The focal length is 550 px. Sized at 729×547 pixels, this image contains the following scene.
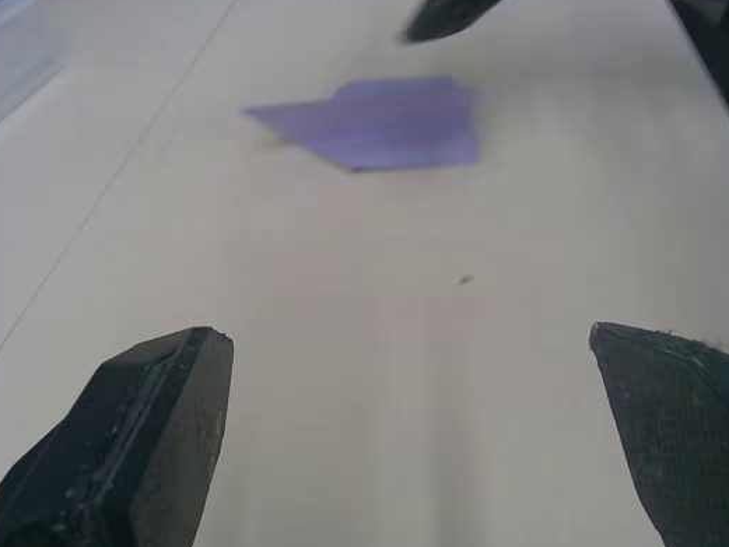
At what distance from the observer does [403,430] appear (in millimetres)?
207

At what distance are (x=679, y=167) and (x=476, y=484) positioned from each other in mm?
216

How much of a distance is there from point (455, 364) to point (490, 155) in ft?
0.478

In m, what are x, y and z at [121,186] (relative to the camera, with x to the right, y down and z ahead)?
(-0.154, -0.055, 0.348)

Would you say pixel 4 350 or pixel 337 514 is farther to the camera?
pixel 4 350

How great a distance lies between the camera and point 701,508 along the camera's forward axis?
0.070 m

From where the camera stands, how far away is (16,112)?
43.5 cm

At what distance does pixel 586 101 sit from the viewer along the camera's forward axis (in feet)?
1.150

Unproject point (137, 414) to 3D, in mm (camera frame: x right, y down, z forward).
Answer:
(-27, 17, 64)

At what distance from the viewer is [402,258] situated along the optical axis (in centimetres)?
27.2

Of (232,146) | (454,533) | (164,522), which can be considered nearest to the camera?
(164,522)

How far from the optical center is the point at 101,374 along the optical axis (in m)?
0.070

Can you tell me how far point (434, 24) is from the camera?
10.11 inches

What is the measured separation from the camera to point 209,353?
86mm

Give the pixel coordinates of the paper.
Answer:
(377, 121)

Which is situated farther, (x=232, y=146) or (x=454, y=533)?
(x=232, y=146)

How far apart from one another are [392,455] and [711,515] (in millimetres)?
142

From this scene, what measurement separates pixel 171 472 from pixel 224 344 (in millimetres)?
31
